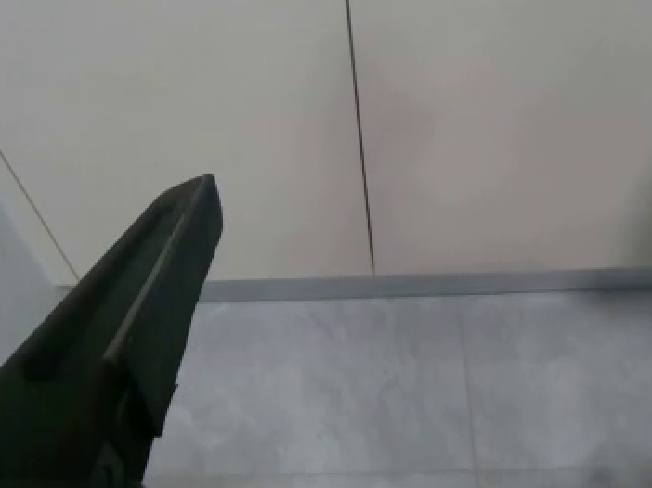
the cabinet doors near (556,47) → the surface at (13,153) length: 58 cm.
